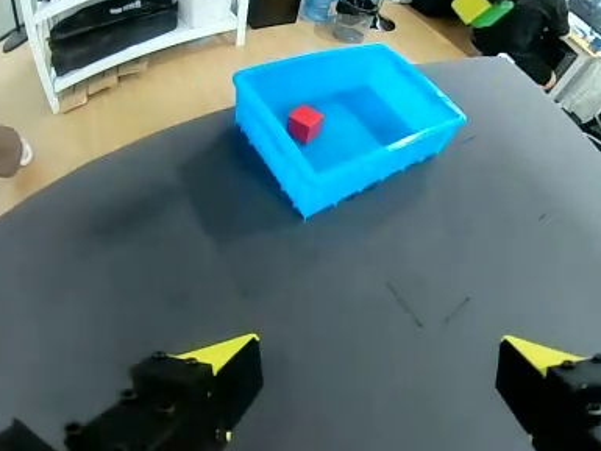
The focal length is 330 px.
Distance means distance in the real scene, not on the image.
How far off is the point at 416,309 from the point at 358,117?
25.3 centimetres

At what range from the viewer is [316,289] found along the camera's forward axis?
293mm

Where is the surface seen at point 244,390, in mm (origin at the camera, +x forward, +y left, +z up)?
(98, 21, -53)

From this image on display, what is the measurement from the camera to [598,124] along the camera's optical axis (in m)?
1.04

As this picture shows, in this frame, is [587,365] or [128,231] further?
[128,231]

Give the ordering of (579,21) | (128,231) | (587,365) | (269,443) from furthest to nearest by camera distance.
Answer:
(579,21) → (128,231) → (269,443) → (587,365)

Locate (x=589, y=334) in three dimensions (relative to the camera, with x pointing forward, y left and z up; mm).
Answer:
(285, -362, -150)

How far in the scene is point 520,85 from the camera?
577 mm

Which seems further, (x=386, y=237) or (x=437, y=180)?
(x=437, y=180)

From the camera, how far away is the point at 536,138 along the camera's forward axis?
47.4cm

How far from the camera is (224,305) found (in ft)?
0.91

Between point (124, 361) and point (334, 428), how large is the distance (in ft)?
0.61

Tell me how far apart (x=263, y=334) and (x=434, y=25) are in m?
2.82

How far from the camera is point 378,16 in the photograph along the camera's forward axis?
2.03 metres

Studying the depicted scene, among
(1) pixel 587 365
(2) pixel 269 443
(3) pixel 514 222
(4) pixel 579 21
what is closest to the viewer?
(1) pixel 587 365

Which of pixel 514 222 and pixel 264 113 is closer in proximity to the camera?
pixel 264 113

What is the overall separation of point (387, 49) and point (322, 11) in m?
1.84

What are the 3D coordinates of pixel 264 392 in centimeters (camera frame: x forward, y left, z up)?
(24.4, 3.5, -13.5)

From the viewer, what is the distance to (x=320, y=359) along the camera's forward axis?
262 mm

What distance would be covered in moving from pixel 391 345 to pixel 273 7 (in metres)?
2.00

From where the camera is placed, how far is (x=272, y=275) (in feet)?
0.97

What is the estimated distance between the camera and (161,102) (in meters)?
1.36

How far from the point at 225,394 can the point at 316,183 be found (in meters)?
0.20
